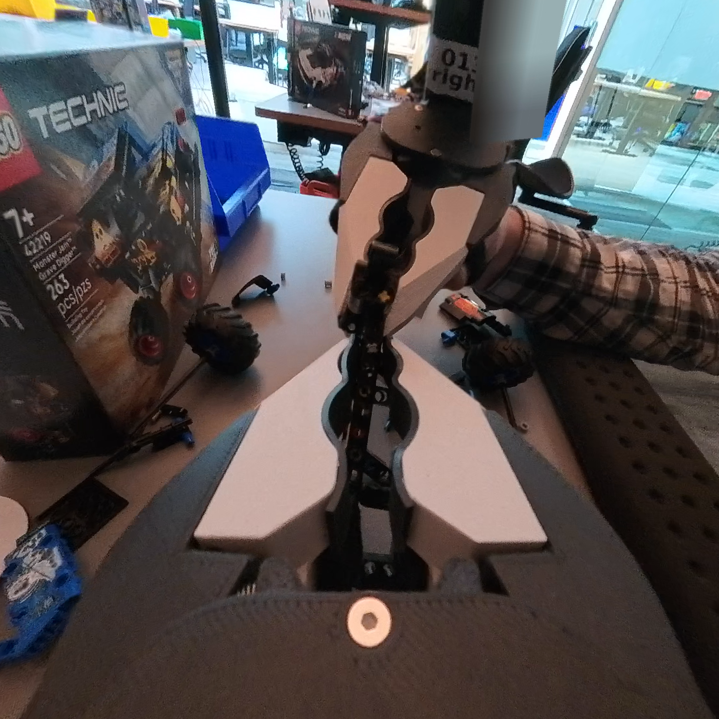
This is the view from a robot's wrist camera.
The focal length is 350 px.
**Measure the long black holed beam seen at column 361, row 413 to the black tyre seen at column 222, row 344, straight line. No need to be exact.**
17 cm

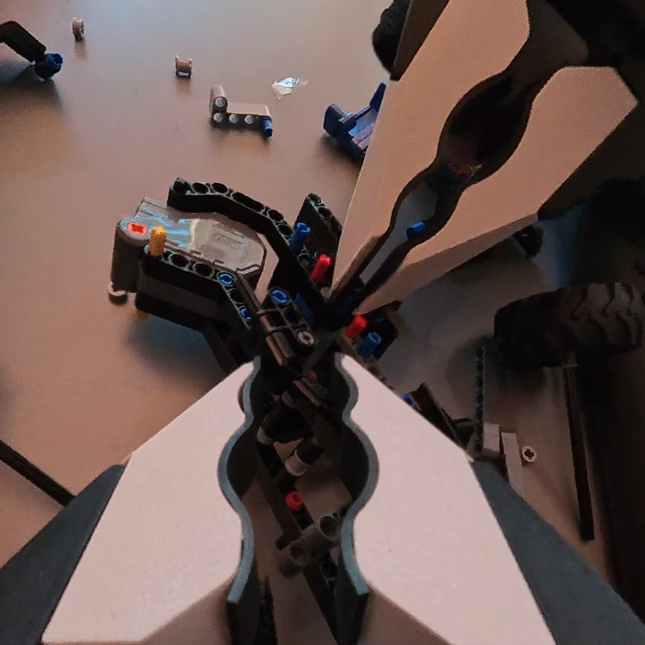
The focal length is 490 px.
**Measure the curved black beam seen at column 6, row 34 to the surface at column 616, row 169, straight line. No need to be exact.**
24 cm

